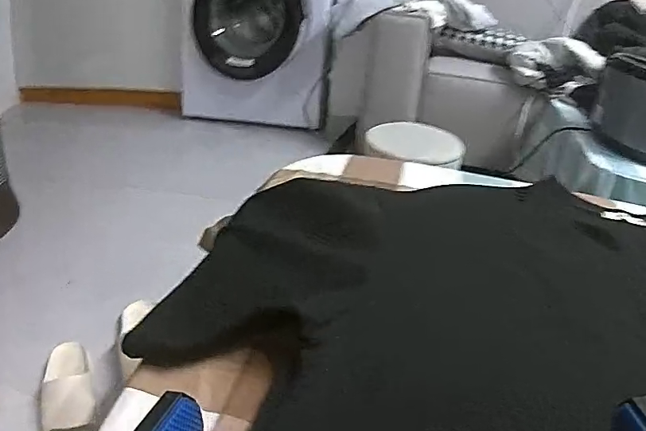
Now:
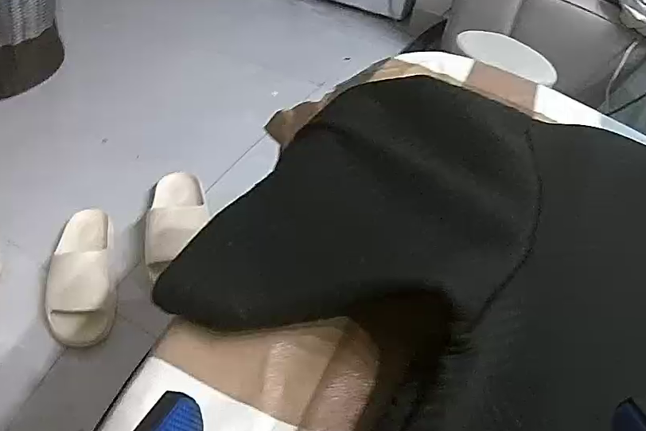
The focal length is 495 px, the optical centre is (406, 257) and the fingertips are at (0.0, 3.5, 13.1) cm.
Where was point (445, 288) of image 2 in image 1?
[301, 314]
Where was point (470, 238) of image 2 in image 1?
[327, 282]
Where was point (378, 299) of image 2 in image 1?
[263, 328]
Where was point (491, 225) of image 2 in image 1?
[343, 271]
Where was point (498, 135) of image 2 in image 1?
[353, 210]
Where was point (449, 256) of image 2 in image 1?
[310, 296]
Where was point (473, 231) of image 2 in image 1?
[329, 277]
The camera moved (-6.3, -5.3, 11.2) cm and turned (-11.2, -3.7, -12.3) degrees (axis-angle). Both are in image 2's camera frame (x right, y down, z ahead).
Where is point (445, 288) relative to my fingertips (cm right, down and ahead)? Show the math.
Match in image 1: (301, 314)
Lens distortion: small
Corrected for the turn = (301, 314) rotated by (11.2, 3.7, 12.3) degrees = (335, 197)
Shift in x = 335 - 445 = -110 px
Pixels from centre = 335 - 406 = -71 px
Depth = (focal length * move right - pixels from centre * move ahead) / shift = (495 * (-6.3) - (-71) * 11.2) / (-110) = (-3118.5 - (-795.2)) / (-110) = -2323.3 / (-110) = 21.1 cm
Right of the camera = (x - centre x) * depth / focal length = (445 - 406) * 21.1 / 495 = 1.7 cm
Down from the camera = (y - centre y) * depth / focal length = (288 - 257) * 21.1 / 495 = 1.3 cm
From the fingertips = (right, down, depth) - fingertips = (1.7, 1.3, 21.1) - (0.0, 3.5, 13.1) = (1.7, -2.2, 8.0) cm
Between the fingers? no
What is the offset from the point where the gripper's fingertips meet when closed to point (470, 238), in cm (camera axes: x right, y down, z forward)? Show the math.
Match in image 1: (327, 282)
Lens distortion: small
Corrected for the turn = (327, 282) rotated by (11.2, 3.7, 12.3) degrees = (365, 171)
Shift in x = 365 - 470 = -105 px
Pixels from centre = 365 - 406 = -41 px
Depth = (focal length * move right - pixels from centre * move ahead) / shift = (495 * (-6.3) - (-41) * 11.2) / (-105) = (-3118.5 - (-459.2)) / (-105) = -2659.3 / (-105) = 25.3 cm
Right of the camera = (x - centre x) * depth / focal length = (470 - 406) * 25.3 / 495 = 3.3 cm
Down from the camera = (y - centre y) * depth / focal length = (238 - 257) * 25.3 / 495 = -1.0 cm
From the fingertips = (right, down, depth) - fingertips = (3.3, -1.0, 25.3) - (0.0, 3.5, 13.1) = (3.3, -4.5, 12.2) cm
Between the fingers? no
